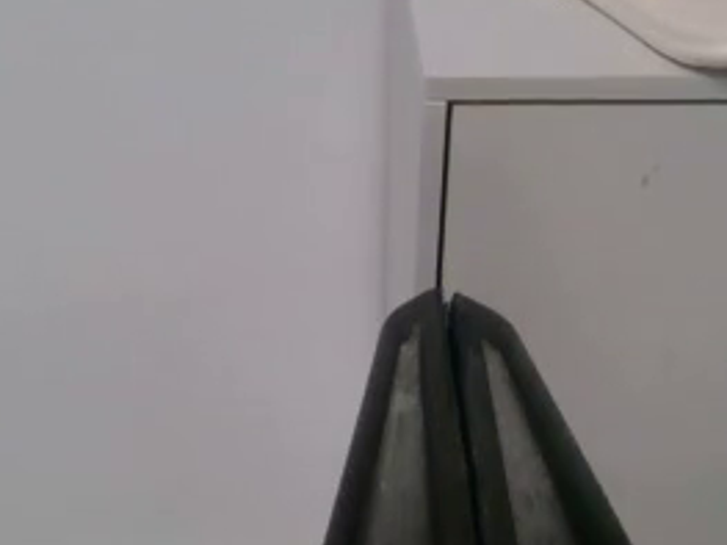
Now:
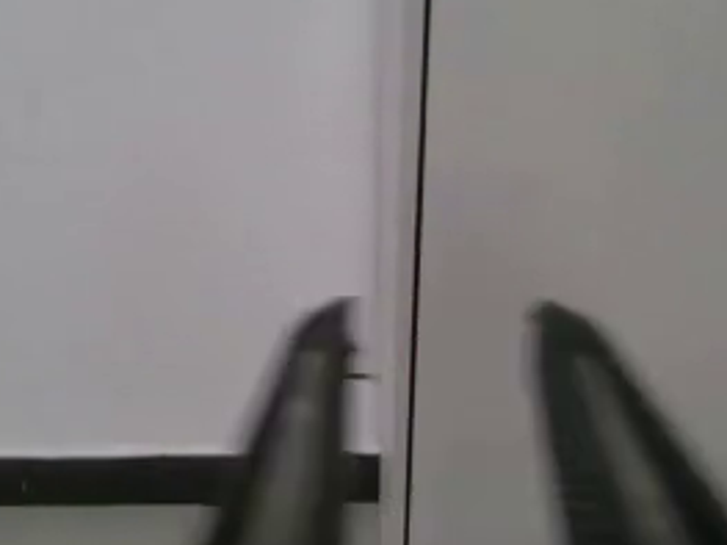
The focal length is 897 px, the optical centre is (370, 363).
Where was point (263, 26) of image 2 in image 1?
[274, 222]
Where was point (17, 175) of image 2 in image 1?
[35, 347]
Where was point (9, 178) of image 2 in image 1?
[27, 349]
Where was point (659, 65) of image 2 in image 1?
[651, 379]
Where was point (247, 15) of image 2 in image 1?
[258, 213]
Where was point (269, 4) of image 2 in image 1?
[279, 203]
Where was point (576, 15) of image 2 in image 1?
[575, 346]
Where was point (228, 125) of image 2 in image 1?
[238, 306]
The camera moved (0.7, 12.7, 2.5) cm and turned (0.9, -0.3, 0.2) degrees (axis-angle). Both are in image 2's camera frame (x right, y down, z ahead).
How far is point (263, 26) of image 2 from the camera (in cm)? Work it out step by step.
In image 1: (274, 222)
Lens distortion: small
Corrected for the turn = (274, 222) rotated by (-0.9, 0.3, -0.2) degrees = (279, 237)
Shift in y = 237 - 26 = 211 px
Pixels from centre = 237 - 363 = -126 px
Depth = (focal length · move down - pixels from centre · move ahead) / shift = (897 · 12.7 - (-126) · 2.5) / 211 = (11391.9 - (-315)) / 211 = 11706.9 / 211 = 55.5 cm
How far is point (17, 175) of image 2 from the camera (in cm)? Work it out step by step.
In image 1: (35, 347)
Lens distortion: small
Corrected for the turn = (35, 347) rotated by (-0.9, 0.3, -0.2) degrees = (40, 362)
Shift in y = 362 - 175 = 187 px
Pixels from centre = 362 - 363 = -1 px
Depth = (focal length · move down - pixels from centre · move ahead) / shift = (897 · 12.7 - (-1) · 2.5) / 187 = (11391.9 - (-2.5)) / 187 = 11394.4 / 187 = 60.9 cm
